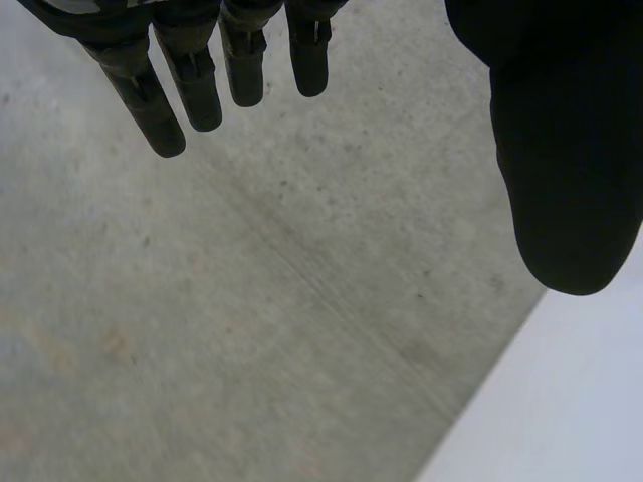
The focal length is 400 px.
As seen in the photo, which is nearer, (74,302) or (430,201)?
(74,302)

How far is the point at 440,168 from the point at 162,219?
46.2 centimetres

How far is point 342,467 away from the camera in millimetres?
512

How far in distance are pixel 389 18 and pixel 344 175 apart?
1.206ft

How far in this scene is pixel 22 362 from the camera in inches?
18.87

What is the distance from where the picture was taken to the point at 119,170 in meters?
0.575

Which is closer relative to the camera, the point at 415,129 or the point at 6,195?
the point at 6,195

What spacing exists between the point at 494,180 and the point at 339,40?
383 millimetres

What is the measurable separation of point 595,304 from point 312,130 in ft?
1.585

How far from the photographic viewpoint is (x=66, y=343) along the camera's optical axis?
494 mm

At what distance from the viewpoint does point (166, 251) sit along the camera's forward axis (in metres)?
0.552

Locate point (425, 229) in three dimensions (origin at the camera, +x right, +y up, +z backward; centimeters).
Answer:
(16.8, 2.4, -64.3)

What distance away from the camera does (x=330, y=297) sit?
578mm

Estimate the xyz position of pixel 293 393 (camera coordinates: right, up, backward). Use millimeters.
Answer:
(-38, -200, -528)

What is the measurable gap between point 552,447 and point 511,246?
35.6cm

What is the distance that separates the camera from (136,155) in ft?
1.925

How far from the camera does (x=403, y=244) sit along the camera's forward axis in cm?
62.7

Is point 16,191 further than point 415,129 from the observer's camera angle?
No

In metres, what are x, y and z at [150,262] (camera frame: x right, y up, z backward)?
(-0.238, -0.025, -0.544)

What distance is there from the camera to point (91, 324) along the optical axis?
50.6 centimetres

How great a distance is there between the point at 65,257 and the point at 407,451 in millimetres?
531
